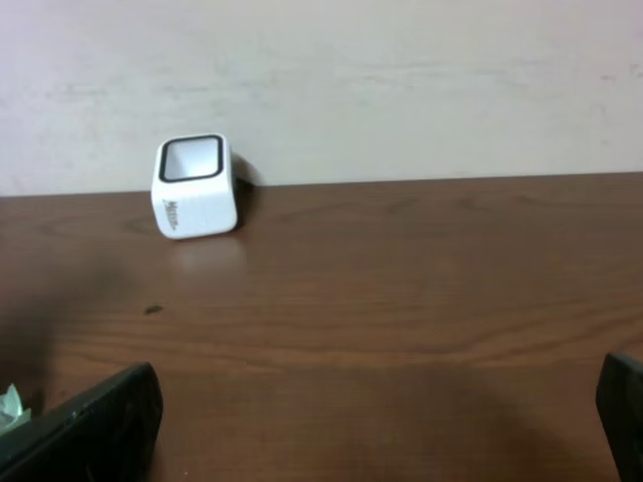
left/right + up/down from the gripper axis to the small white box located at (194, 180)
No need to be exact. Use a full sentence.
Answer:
To line the gripper up with the small white box located at (194, 180) in its own frame, it should move 20 cm to the left and 7 cm down.
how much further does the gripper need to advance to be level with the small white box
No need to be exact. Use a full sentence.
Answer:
Only counting the approach direction, the small white box is forward of the fingertip plane by 39 cm.
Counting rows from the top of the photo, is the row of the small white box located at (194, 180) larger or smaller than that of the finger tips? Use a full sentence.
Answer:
The row number is smaller for the small white box located at (194, 180).
